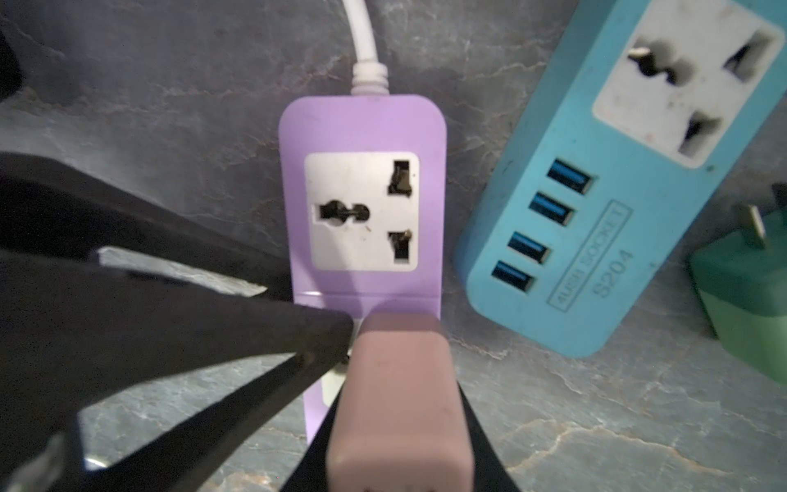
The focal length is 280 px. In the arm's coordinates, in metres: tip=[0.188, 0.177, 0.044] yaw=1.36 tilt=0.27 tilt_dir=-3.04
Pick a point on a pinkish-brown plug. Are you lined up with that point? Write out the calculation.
Pinkish-brown plug: pixel (400, 392)
Where the gripper would land: (399, 339)
Offset right in the image ≈ 0.004 m
Offset up in the image ≈ 0.025 m (as if seen from straight overhead; perspective puts the point's pixel below the landing spot)
Image right, in the arm's axes = (cos(yaw), sin(yaw)) = (cos(1.36), sin(1.36)) = (0.209, 0.978)
Image up, in the arm's axes = (-sin(yaw), cos(yaw)) = (-0.978, 0.209)
Move = offset right * image right + offset up * image up = 0.004 * (0.209, 0.978) + 0.025 * (-0.978, 0.209) = (-0.024, 0.009) m
Target = tip + move = (0.188, 0.177) + (-0.024, 0.009) = (0.164, 0.186) m
Length of the move = sqrt((-0.024)^2 + 0.009^2) = 0.026 m
Lined up (within 0.02 m)? 0.026 >= 0.02, so no
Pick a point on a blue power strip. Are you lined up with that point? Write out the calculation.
Blue power strip: pixel (596, 213)
Where the gripper would land: (399, 339)
Offset right in the image ≈ 0.058 m
Offset up in the image ≈ 0.058 m
Image right, in the arm's axes = (cos(yaw), sin(yaw)) = (cos(1.36), sin(1.36)) = (0.209, 0.978)
Image up, in the arm's axes = (-sin(yaw), cos(yaw)) = (-0.978, 0.209)
Move = offset right * image right + offset up * image up = 0.058 * (0.209, 0.978) + 0.058 * (-0.978, 0.209) = (-0.045, 0.069) m
Target = tip + move = (0.188, 0.177) + (-0.045, 0.069) = (0.143, 0.246) m
Length of the move = sqrt((-0.045)^2 + 0.069^2) = 0.082 m
Lined up (within 0.02 m)? 0.082 >= 0.02, so no
